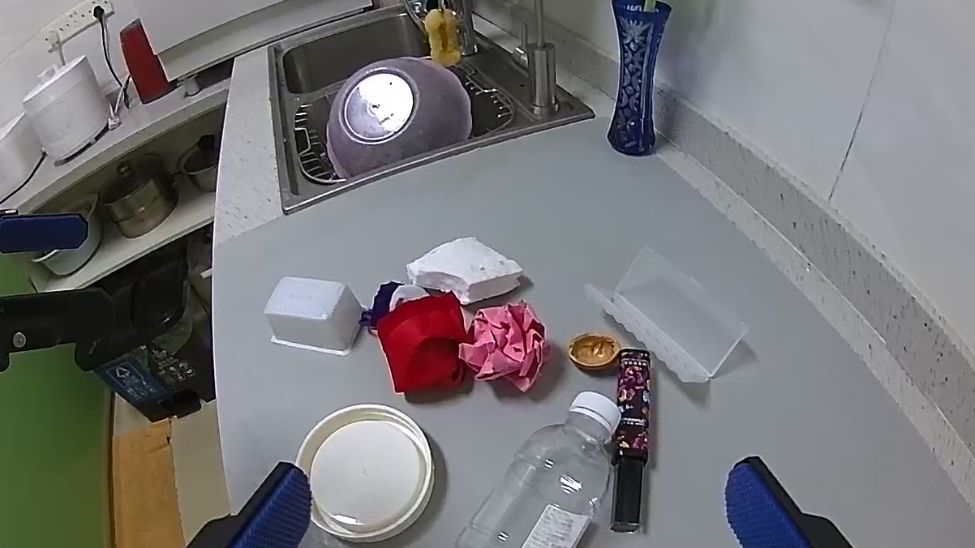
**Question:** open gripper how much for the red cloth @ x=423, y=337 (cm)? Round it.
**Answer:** 6 centimetres

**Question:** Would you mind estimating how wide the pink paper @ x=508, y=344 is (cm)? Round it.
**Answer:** 6 centimetres

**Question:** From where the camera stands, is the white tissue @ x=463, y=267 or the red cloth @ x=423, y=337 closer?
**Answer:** The red cloth

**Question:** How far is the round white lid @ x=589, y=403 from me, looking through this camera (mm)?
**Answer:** 301 millimetres

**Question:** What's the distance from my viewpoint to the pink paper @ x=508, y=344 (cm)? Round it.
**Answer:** 34 centimetres

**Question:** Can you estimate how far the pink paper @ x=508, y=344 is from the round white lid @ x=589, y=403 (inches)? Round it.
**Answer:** 3 inches

